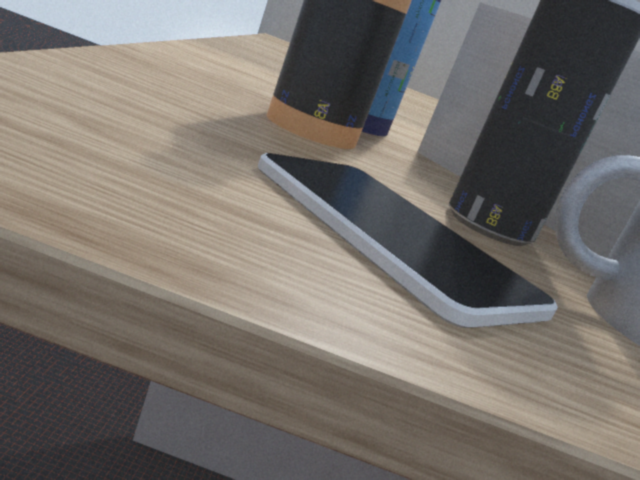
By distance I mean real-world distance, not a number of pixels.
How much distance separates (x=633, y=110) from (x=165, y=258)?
1.043 feet

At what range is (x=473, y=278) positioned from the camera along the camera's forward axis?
0.250m

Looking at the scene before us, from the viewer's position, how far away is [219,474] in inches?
51.26

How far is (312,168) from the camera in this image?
31.8 cm

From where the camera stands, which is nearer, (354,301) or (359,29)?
(354,301)

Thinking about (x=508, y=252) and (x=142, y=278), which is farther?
(x=508, y=252)

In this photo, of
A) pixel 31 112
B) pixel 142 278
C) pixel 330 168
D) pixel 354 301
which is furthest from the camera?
pixel 330 168

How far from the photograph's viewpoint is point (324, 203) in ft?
0.897

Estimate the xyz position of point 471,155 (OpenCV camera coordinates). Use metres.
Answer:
(0.085, -0.047, 0.356)

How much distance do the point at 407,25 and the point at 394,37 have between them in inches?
3.15

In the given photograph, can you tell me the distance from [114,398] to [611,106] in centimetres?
126.0

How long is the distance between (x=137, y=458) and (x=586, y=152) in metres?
1.121

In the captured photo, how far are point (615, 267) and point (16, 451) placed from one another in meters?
1.191

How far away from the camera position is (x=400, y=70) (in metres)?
0.497

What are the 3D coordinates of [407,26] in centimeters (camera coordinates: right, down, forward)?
(6.6, -16.1, 48.1)

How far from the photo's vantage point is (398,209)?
0.998 ft

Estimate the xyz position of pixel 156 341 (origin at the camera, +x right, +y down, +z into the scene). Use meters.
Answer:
(-0.046, 0.029, 0.180)

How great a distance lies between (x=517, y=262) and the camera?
1.061ft

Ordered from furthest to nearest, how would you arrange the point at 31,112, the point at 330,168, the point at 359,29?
the point at 359,29 → the point at 330,168 → the point at 31,112

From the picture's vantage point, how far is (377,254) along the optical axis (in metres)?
0.247

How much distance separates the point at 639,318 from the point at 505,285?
0.066 metres

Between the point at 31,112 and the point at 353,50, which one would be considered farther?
the point at 353,50

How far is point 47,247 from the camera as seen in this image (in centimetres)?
17.6
